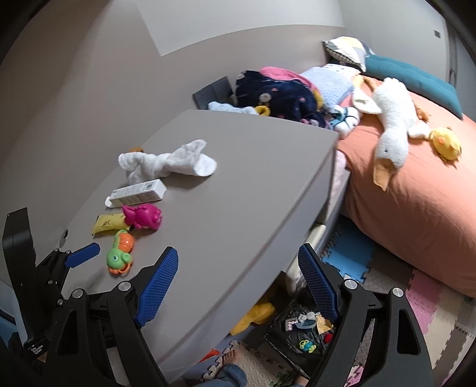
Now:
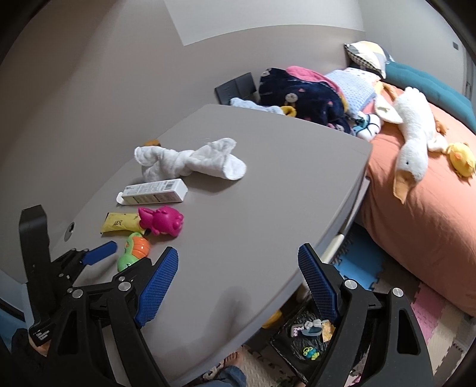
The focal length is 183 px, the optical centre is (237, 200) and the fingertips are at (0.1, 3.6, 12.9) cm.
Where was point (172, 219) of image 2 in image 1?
[151, 214]
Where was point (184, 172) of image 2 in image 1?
[163, 173]
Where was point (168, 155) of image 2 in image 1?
[148, 159]
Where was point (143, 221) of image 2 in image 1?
[127, 218]
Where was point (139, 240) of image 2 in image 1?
[124, 236]
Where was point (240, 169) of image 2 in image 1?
[211, 166]
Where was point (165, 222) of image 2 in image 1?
[146, 217]
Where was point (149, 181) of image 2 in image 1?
[133, 184]
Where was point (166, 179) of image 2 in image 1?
[146, 181]
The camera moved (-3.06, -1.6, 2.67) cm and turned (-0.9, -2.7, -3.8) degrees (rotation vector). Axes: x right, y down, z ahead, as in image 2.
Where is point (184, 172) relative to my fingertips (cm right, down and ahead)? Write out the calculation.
Same point in image 1: (163, 173)
Lens distortion: small
With the camera's turn undone = (163, 173) rotated by (0.9, 2.7, 3.8) degrees = (175, 166)
Disparity in x = 175 - 184 = -9 px, too small to triangulate
Depth by eye ≈ 29.8 cm
Right of the camera ≈ -9.0 cm
Down from the camera ≈ -4.7 cm
From the fingertips = (right, down, depth) - fingertips = (-9.0, -4.7, 29.8) - (0.1, 3.6, 12.9) = (-9.1, -8.3, 16.9) cm
Between the fingers? no
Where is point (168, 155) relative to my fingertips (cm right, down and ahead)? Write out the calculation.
Same point in image 1: (148, 159)
Lens distortion: too large to triangulate
Depth by eye ≈ 28.4 cm
Right of the camera ≈ -11.5 cm
Down from the camera ≈ -7.5 cm
From the fingertips = (right, down, depth) - fingertips = (-11.5, -7.5, 28.4) - (0.1, 3.6, 12.9) = (-11.6, -11.1, 15.5) cm
Between the fingers? no
